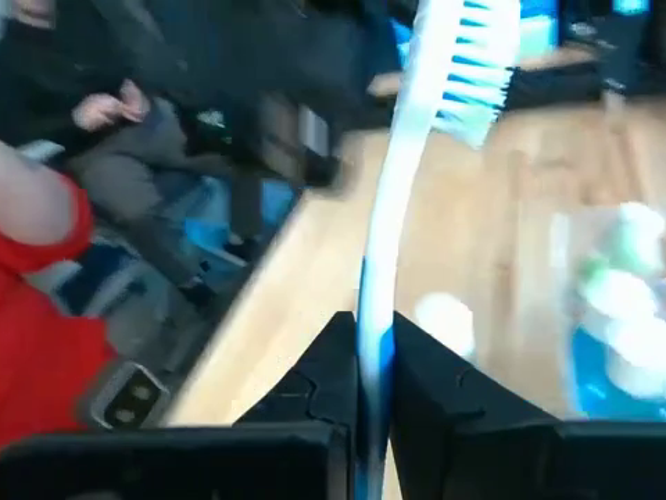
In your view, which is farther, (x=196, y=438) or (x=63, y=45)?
(x=63, y=45)

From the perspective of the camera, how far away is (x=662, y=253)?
301mm

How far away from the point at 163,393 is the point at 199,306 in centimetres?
135.6

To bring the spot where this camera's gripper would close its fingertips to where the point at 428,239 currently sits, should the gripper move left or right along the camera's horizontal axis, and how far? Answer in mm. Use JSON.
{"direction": "right", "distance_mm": 72}

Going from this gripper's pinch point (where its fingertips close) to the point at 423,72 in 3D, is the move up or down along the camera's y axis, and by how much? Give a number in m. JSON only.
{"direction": "up", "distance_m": 0.046}

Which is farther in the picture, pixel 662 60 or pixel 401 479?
pixel 662 60

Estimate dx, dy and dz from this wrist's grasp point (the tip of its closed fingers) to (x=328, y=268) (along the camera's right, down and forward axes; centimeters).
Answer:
(-1.4, -0.2, 28.9)

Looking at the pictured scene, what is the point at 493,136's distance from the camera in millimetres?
477

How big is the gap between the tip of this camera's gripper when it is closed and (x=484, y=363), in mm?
198

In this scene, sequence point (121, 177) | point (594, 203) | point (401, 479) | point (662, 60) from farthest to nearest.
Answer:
point (121, 177) → point (662, 60) → point (594, 203) → point (401, 479)

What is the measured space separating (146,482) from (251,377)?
0.31 metres

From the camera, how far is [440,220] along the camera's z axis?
0.40 meters

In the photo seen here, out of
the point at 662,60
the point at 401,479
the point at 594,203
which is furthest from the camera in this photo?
the point at 662,60

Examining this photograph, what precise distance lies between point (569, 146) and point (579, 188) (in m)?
0.07

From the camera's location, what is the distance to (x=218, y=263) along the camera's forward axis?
5.894 feet

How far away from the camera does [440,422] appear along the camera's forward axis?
62mm

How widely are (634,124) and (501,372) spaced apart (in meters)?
0.30

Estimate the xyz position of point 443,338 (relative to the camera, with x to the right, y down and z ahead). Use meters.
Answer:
(0.049, 0.039, 0.200)

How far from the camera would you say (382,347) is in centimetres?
8.6

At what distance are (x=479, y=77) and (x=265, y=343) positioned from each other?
0.31 m

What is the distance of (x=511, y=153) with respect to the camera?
44.4 centimetres

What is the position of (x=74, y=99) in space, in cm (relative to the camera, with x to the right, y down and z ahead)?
(-82.2, -47.8, 140.6)

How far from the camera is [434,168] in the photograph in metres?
0.47

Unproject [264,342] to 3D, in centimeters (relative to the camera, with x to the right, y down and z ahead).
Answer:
(-5.4, 7.3, 35.4)

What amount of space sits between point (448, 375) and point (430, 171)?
0.41 meters

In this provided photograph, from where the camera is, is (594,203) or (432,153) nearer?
(594,203)

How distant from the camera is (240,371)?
337 millimetres
